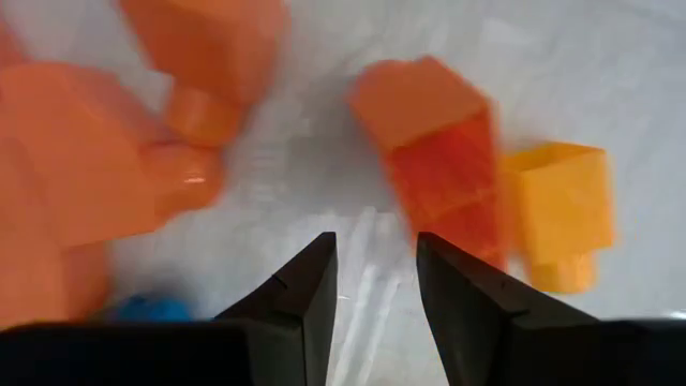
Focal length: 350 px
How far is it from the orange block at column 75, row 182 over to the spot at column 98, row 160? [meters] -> Around 0.012 m, point to point.
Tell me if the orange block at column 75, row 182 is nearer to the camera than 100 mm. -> no
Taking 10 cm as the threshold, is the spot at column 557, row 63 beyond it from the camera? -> yes
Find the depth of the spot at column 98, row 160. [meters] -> The camera is 0.124 m from the spot at column 98, row 160.
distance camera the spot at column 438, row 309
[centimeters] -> The spot at column 438, row 309 sits about 8.6 cm away.
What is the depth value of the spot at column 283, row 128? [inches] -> 6.0 in.
